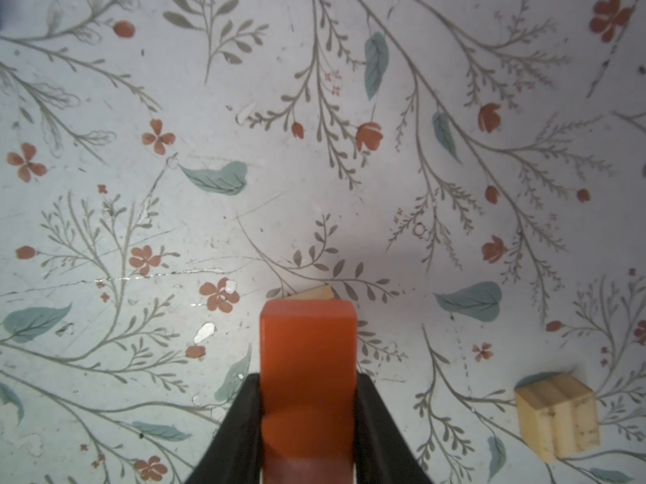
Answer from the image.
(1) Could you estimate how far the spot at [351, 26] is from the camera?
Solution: 11 centimetres
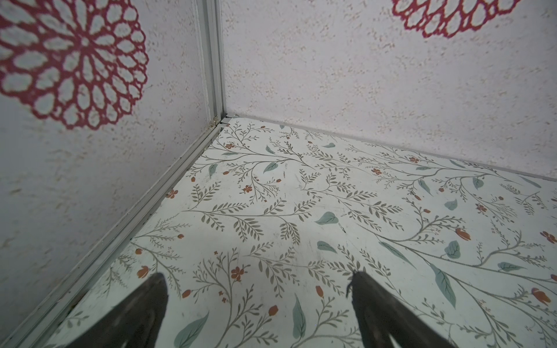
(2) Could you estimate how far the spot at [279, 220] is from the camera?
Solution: 26 centimetres
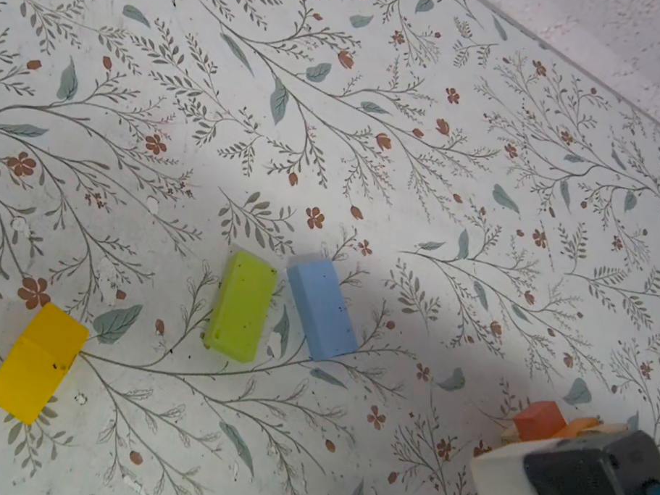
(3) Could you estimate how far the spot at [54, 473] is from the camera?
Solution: 22 centimetres
